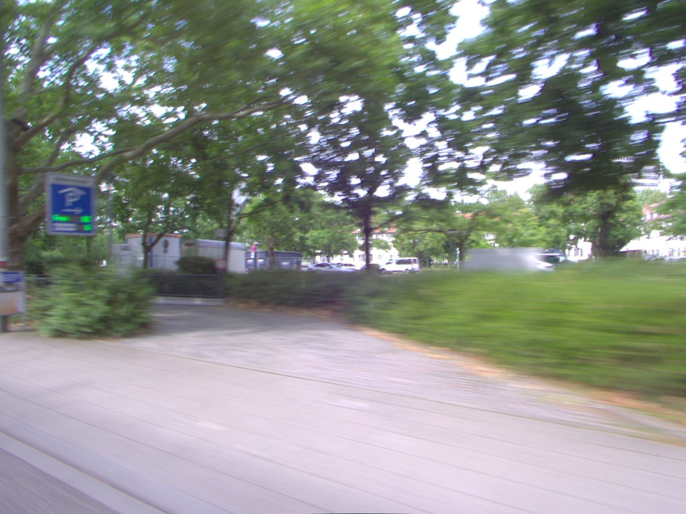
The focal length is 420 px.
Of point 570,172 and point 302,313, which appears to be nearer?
point 570,172

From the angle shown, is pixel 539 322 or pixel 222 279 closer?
pixel 539 322

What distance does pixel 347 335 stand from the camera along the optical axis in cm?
851

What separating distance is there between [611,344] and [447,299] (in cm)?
360

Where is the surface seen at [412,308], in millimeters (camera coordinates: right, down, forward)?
(1279, 915, 7692)

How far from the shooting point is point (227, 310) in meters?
13.9

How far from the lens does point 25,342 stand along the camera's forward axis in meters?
7.96

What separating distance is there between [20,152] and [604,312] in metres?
14.9

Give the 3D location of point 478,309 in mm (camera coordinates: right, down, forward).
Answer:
(1922, 712, 5876)

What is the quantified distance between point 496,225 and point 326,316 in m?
19.3

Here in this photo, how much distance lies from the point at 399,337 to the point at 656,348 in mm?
4435

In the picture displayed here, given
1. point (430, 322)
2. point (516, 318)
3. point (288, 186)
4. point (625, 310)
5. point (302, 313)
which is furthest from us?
point (288, 186)

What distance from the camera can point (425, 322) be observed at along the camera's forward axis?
690cm

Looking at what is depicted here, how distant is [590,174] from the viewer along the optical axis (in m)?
12.3

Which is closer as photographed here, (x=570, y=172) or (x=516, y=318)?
(x=516, y=318)

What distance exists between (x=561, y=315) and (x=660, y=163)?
1420cm

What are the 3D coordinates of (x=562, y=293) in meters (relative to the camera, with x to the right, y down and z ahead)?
(2.96, 0.47, 5.56)

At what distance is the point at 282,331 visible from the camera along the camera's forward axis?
30.2ft

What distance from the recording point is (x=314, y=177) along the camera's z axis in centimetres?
1880

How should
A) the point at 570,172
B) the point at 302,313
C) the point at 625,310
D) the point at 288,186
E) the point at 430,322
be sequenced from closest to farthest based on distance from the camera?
the point at 625,310 < the point at 430,322 < the point at 570,172 < the point at 302,313 < the point at 288,186

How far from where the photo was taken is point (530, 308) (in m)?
5.29

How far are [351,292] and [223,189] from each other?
48.4ft

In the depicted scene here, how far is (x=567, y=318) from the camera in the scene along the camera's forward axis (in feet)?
15.6
